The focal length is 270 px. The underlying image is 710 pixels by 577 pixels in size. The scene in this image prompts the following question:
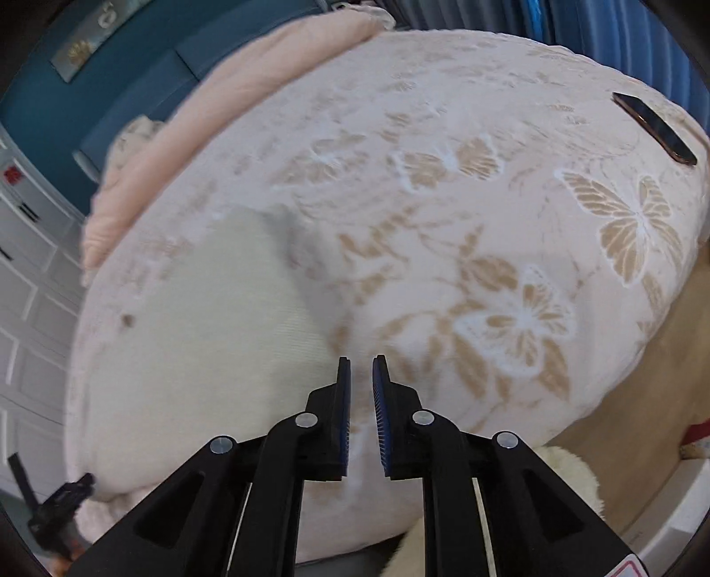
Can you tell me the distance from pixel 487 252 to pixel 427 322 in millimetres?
65

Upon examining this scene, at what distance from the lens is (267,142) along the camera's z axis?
18.13 inches

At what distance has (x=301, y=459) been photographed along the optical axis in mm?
67

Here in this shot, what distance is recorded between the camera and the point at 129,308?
0.39 metres

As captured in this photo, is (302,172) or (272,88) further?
(272,88)

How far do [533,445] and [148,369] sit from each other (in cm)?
37.8

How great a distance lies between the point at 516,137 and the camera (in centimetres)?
21.8

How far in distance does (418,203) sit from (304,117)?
1.330 ft

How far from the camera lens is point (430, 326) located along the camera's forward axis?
6.46 inches

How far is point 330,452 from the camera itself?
69mm

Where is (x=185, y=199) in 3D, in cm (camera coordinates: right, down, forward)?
(-39.4, -23.2, 51.4)

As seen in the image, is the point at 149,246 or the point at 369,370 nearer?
the point at 369,370

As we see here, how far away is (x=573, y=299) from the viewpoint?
0.14 metres

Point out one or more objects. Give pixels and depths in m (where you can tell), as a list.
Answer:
- sweater (208,337)
- dark phone (652,126)
- bed cover (488,266): 0.167 m

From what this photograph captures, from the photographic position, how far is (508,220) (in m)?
0.18

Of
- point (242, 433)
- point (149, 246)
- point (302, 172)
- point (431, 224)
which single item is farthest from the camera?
point (149, 246)

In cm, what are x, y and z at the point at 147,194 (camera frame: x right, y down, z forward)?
(-75.6, -38.2, 72.6)

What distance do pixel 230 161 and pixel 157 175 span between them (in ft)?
1.66
